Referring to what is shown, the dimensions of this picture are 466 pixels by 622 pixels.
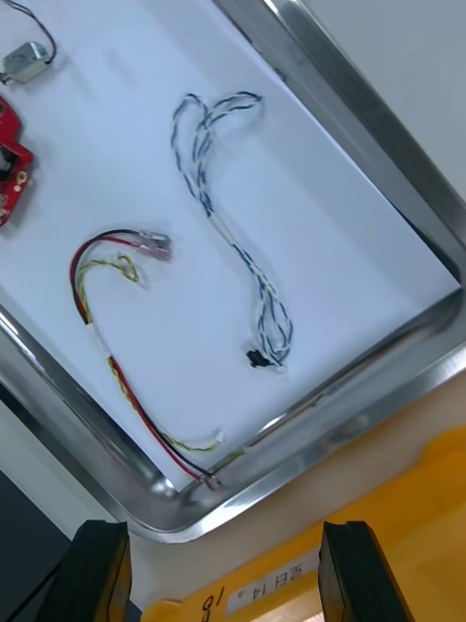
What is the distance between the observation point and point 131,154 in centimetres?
23.4

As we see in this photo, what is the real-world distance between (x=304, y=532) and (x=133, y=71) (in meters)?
0.29

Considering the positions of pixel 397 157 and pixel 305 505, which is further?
pixel 305 505

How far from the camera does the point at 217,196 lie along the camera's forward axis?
23.2cm

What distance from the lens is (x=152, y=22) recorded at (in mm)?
217

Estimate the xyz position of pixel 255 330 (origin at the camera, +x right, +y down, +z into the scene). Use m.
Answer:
(0.013, 0.011, 0.246)

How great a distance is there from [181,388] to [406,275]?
0.472 feet

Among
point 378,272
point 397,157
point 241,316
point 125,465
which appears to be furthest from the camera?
point 125,465

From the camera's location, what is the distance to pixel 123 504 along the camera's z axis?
26.0cm

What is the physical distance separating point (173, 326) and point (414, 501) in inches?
6.38

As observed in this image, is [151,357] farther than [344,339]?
Yes

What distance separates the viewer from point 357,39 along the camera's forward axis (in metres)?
0.21

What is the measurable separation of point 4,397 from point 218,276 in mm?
148

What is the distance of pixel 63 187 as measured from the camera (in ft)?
0.81

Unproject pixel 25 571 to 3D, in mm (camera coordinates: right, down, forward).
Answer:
(-166, 209, 331)

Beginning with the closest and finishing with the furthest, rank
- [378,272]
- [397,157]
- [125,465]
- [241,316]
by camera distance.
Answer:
[397,157], [378,272], [241,316], [125,465]

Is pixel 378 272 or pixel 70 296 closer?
pixel 378 272

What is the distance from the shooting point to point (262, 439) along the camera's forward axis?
0.26m

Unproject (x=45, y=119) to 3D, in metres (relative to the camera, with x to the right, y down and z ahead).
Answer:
(-0.104, -0.106, 0.238)

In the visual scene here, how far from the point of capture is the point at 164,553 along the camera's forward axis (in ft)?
1.00

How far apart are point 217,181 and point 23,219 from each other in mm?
120

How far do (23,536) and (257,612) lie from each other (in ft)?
0.67

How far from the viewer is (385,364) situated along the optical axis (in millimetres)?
228
